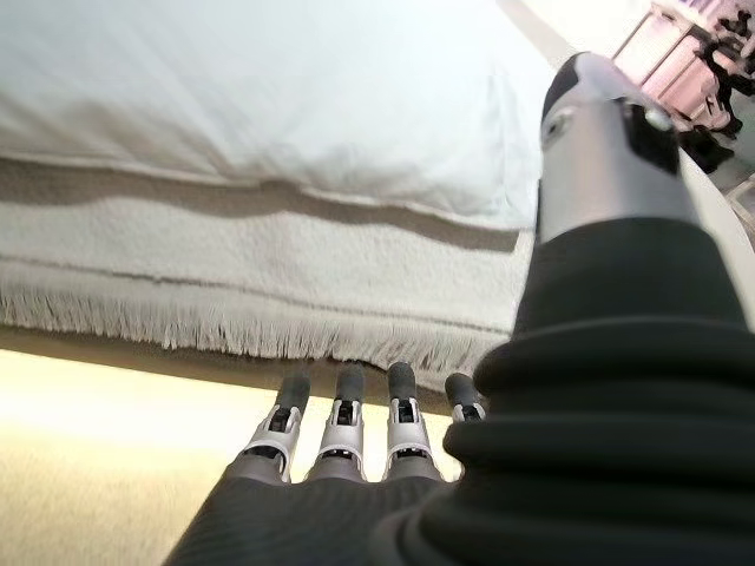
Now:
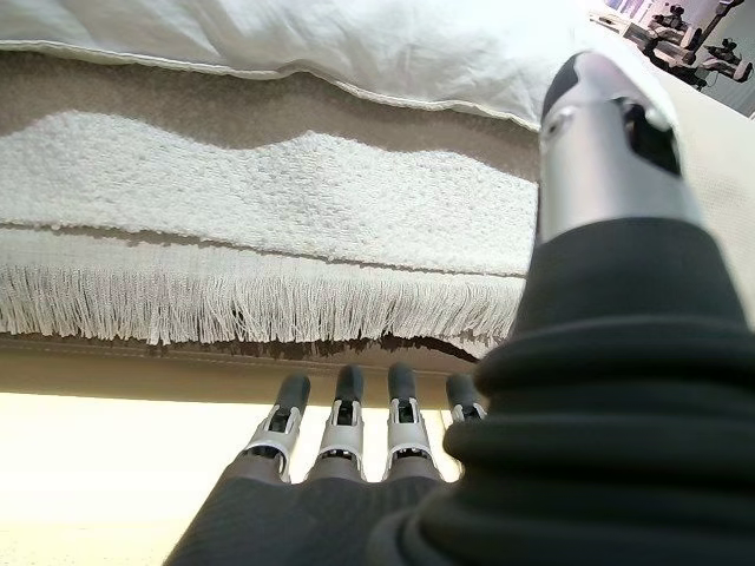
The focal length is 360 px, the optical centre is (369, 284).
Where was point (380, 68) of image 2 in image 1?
[331, 183]
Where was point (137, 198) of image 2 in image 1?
[160, 256]
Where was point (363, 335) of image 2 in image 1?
[310, 355]
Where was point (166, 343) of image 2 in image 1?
[175, 347]
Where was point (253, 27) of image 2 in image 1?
[240, 162]
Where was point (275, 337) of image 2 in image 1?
[246, 351]
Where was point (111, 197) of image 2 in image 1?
[144, 255]
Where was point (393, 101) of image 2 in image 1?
[343, 200]
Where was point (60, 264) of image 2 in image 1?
[110, 294]
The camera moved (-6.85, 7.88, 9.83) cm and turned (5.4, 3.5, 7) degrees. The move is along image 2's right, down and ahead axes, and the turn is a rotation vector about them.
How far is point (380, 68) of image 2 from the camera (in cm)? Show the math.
Same point in image 1: (331, 183)
Lens distortion: small
Without the rotation = (331, 183) rotated by (-5.4, -3.5, -7) degrees = (300, 225)
Parallax in y = 225 - 68 = 157 px
Pixels from centre = 225 - 284 = -59 px
Depth = (focal length * move down - pixels from centre * move ahead) / parallax = (360 * 7.88 - (-59) * 9.83) / 157 = (2836.8 - (-579.97)) / 157 = 3416.77 / 157 = 21.8 cm
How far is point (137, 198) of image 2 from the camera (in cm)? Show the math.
Same point in image 1: (160, 256)
Lens distortion: small
Without the rotation = (160, 256) rotated by (-5.4, -3.5, -7) degrees = (130, 318)
Parallax in y = 318 - 198 = 120 px
Pixels from centre = 318 - 284 = 34 px
Depth = (focal length * move down - pixels from centre * move ahead) / parallax = (360 * 7.88 - 34 * 9.83) / 120 = (2836.8 - 334.22) / 120 = 2502.58 / 120 = 20.9 cm
